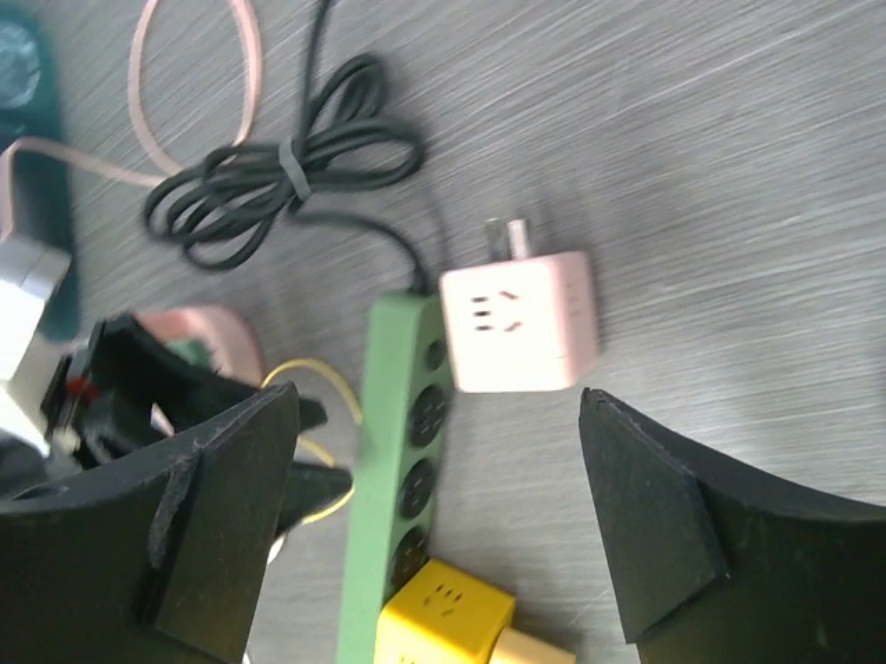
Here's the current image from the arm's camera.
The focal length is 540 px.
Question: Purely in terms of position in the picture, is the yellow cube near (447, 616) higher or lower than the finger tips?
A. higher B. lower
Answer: B.

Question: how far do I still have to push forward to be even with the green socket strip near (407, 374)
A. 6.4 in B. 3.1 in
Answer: B.

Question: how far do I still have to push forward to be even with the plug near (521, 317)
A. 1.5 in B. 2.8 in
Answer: B.

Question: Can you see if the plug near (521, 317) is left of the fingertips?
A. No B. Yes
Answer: A.

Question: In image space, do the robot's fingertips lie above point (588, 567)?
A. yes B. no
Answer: A.

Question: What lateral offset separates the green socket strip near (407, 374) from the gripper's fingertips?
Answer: left 0.7 in

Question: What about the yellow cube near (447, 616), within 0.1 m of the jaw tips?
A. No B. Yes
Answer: A.

